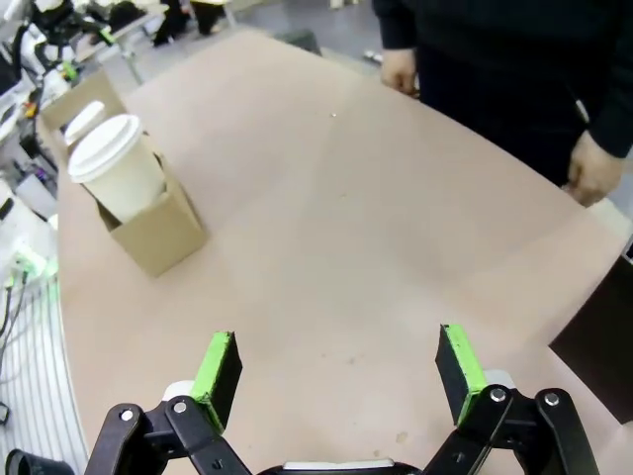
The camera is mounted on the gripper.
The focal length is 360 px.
<question>Please tell me the depth of the surface at (x=329, y=132) as seen from the camera. Use a full sentence.</question>
<answer>Looking through the camera, the surface at (x=329, y=132) is about 494 mm away.</answer>
<question>If you measured from the camera, would the surface at (x=547, y=223) or the surface at (x=161, y=292) be closer? Use a full sentence.</question>
<answer>Weighing the surface at (x=547, y=223) against the surface at (x=161, y=292) for camera distance, the nearer is the surface at (x=547, y=223).</answer>
<question>What depth would a depth sensor at the camera report for the surface at (x=345, y=167)? Use a full sentence.</question>
<answer>The range from the camera to the surface at (x=345, y=167) is 442 mm.</answer>
<question>Let me know the depth of the surface at (x=114, y=316). Use a full sentence.</question>
<answer>In this image, the depth of the surface at (x=114, y=316) is roughly 388 mm.</answer>
<question>Is the surface at (x=330, y=403) nearer to the camera than the surface at (x=565, y=195), or the other way round? Use a full sentence.</question>
<answer>Comparing the surface at (x=565, y=195) and the surface at (x=330, y=403), the smaller distance from the camera belongs to the surface at (x=330, y=403).</answer>
